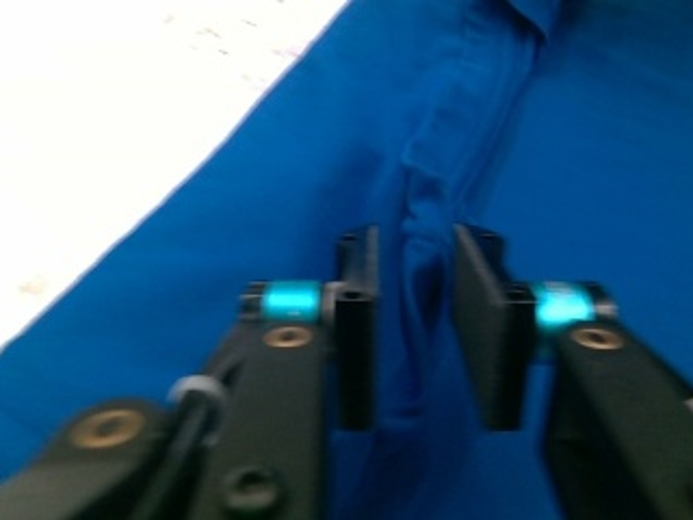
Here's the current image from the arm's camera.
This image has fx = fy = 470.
For this image, is the camera closer to the spot at pixel 574,365 or not, when compared with the spot at pixel 412,74?
[a] Yes [b] No
Answer:
a
Give the depth of the spot at pixel 89,354 relative to the camera.
[a] 11 cm [b] 6 cm
Answer:
a
Which has the larger distance to the camera, the spot at pixel 548,196 or the spot at pixel 256,310?
[a] the spot at pixel 256,310 [b] the spot at pixel 548,196
Answer:
b
Estimate how far from the lens the spot at pixel 648,144 is.
[a] 16 cm [b] 10 cm
Answer:
a
